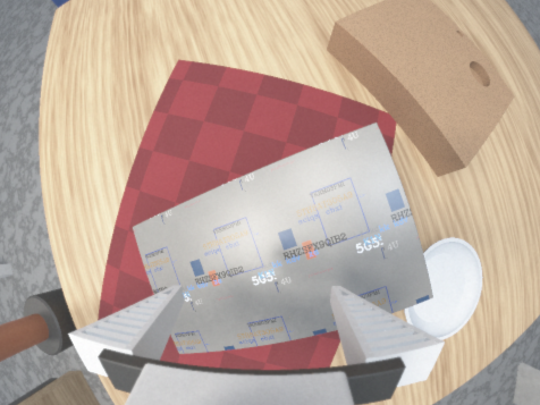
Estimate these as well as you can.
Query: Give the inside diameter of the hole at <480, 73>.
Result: about 3.9 cm
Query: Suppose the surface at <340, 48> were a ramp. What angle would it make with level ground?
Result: about 90°
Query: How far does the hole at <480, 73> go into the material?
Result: about 1.6 cm
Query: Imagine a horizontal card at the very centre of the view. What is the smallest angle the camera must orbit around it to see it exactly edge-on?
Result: about 84°
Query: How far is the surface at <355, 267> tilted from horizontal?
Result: about 17°
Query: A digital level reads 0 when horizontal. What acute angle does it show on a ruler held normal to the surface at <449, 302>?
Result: about 90°
